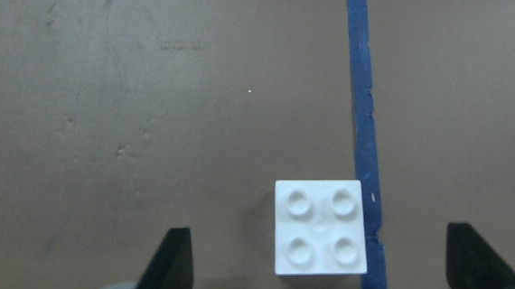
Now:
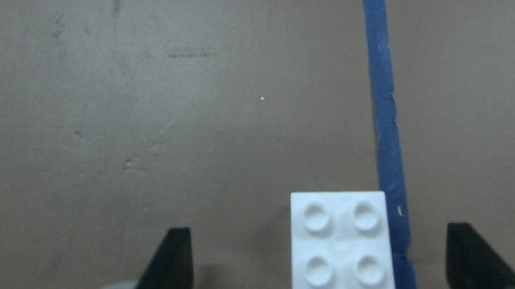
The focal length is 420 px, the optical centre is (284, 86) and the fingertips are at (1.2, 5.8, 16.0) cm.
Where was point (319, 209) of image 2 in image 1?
[301, 195]
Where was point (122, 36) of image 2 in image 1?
[114, 27]
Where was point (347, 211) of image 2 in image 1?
[326, 198]
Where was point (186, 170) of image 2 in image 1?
[176, 157]
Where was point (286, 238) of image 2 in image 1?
[270, 221]
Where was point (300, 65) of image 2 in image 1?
[285, 60]
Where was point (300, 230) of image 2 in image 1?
[284, 215]
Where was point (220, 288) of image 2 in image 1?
[206, 267]
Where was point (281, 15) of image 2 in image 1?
[268, 12]
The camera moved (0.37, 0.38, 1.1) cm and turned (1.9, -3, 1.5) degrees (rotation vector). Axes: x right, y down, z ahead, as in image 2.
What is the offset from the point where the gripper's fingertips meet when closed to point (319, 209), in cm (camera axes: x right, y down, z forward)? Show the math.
Same point in image 1: (301, 195)
Lens distortion: small
With the camera's turn undone = (301, 195) rotated by (-1.9, 3, -1.5) degrees = (326, 210)
Shift in x = 326 - 319 = 7 px, too small to triangulate
Estimated depth ≈ 14.1 cm
Right of the camera = (x - centre x) · depth / focal length = (319 - 284) · 14.1 / 420 = 1.2 cm
Down from the camera = (y - centre y) · depth / focal length = (209 - 86) · 14.1 / 420 = 4.1 cm
Offset = (right, down, depth) - fingertips = (1.2, 4.1, 14.1) - (1.2, 5.8, 16.0) = (0.0, -1.7, -1.9) cm
Between the fingers? no
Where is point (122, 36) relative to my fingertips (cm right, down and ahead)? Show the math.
Same point in image 1: (114, 27)
Lens distortion: small
With the camera's turn undone = (114, 27) rotated by (-1.9, 3, -1.5) degrees = (138, 46)
Shift in x = 138 - 122 = 16 px
Pixels from centre = 138 - 284 = -146 px
Depth = (focal length · move right - pixels from centre · move ahead) / shift = (420 · 0.37 - (-146) · 1.1) / 16 = (155.4 - (-160.6)) / 16 = 316 / 16 = 19.8 cm
Right of the camera = (x - centre x) · depth / focal length = (122 - 284) · 19.8 / 420 = -7.6 cm
Down from the camera = (y - centre y) · depth / focal length = (36 - 86) · 19.8 / 420 = -2.4 cm
Offset = (right, down, depth) - fingertips = (-7.6, -2.4, 19.8) - (1.2, 5.8, 16.0) = (-8.8, -8.2, 3.8) cm
Between the fingers? no
